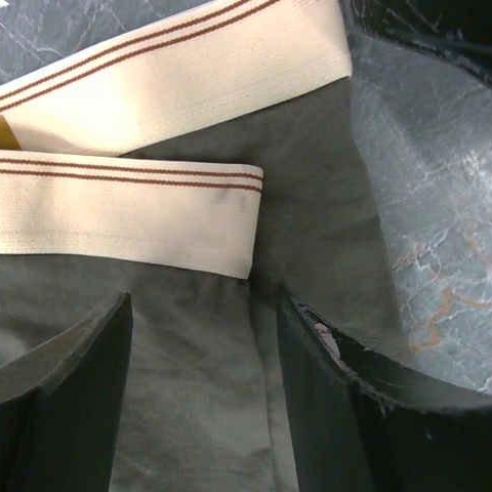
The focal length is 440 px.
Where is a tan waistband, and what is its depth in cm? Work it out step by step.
Pixel: (74, 209)
Endpoints: (98, 44), (181, 267)
Apparent size = √((181 − 98)² + (267 − 44)²) = 238 px
Real size ≈ 7.6 cm
Depth = focal length × real size / apparent size = 440 × 7.6 / 238 = 14.1 cm
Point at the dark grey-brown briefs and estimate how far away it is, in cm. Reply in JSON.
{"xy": [320, 237], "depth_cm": 14.2}
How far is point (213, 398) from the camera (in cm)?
16.2
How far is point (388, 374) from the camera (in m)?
0.081
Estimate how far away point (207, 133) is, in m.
0.144
